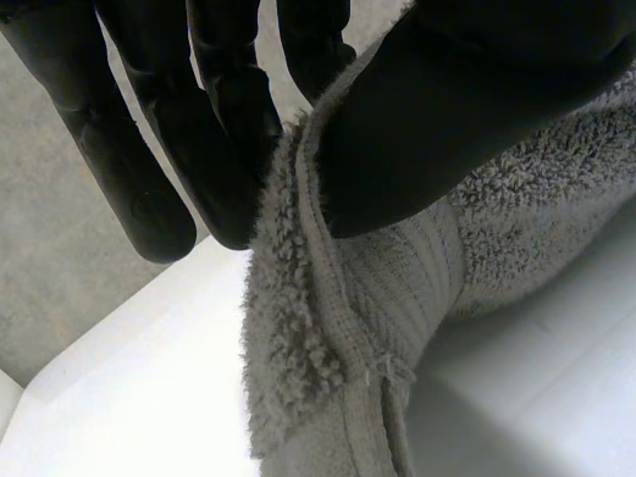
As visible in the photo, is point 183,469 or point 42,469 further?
point 42,469

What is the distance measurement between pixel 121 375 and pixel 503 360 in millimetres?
368

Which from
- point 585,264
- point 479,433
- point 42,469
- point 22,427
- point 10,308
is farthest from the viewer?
point 10,308

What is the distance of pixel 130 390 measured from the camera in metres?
0.405

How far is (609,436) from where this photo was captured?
0.157 m

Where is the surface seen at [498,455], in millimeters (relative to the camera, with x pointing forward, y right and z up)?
(169, 64, -77)

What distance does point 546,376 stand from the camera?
7.28 inches

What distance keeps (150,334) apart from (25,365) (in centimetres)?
27.0

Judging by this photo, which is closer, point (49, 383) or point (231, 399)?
point (231, 399)

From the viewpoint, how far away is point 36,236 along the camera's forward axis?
0.593 meters

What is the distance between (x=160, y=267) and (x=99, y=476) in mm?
363

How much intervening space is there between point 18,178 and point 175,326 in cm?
30.1

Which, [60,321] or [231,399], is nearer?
[231,399]

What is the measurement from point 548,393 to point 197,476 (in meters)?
0.194

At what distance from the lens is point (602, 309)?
198mm

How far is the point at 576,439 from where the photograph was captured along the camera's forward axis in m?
0.160

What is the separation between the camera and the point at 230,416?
0.295m

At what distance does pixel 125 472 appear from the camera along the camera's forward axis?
30.7 cm

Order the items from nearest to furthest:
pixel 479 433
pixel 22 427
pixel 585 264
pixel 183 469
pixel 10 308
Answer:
pixel 479 433
pixel 585 264
pixel 183 469
pixel 22 427
pixel 10 308

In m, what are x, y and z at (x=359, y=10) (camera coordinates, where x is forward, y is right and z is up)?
(0.685, 0.057, 0.320)

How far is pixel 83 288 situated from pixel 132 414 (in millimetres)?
317

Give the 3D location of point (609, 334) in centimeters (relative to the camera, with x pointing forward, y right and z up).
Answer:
(18.7, 11.1, -3.7)

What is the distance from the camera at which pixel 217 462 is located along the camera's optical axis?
265 millimetres
